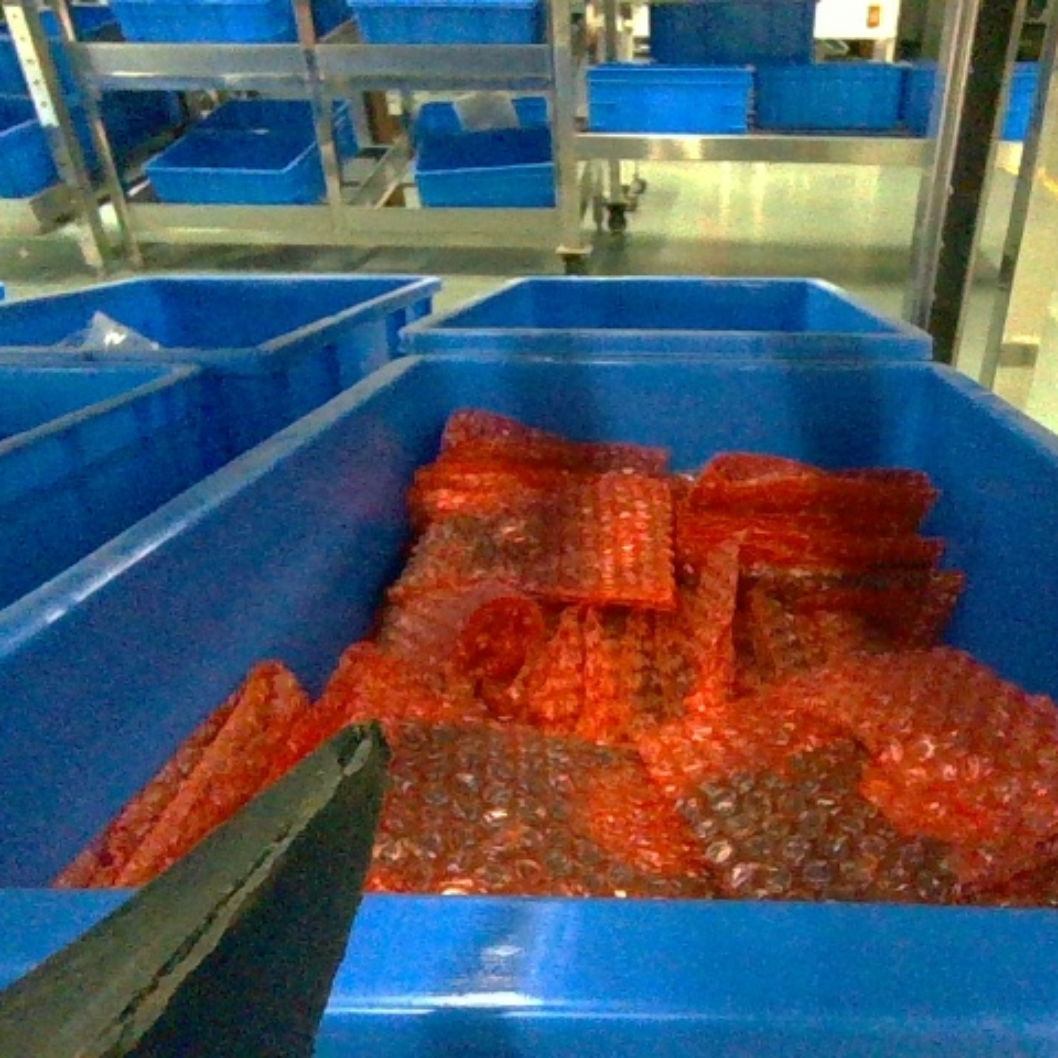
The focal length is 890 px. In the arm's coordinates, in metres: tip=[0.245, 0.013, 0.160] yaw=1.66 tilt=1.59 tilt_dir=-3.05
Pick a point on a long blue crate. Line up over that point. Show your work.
Long blue crate: pixel (27, 728)
Spot straight below the gripper: (719, 993)
Gap right in the picture ≈ -0.164 m
Gap up in the picture ≈ 0.086 m
Picture right, in the arm's axes = (cos(yaw), sin(yaw)) = (cos(1.66), sin(1.66)) = (-0.089, 0.996)
Picture up, in the arm's axes = (-sin(yaw), cos(yaw)) = (-0.996, -0.089)
Move = gap right × picture right + gap up × picture up = -0.164 × (-0.089, 0.996) + 0.086 × (-0.996, -0.089) = (-0.071, -0.171) m
Goal = tip + move = (0.245, 0.013) + (-0.071, -0.171) = (0.174, -0.158) m
Length of the move = √((-0.071)² + (-0.171)²) = 0.185 m
Already lined up (within 0.02 m)? 0.185 ≥ 0.02, so no
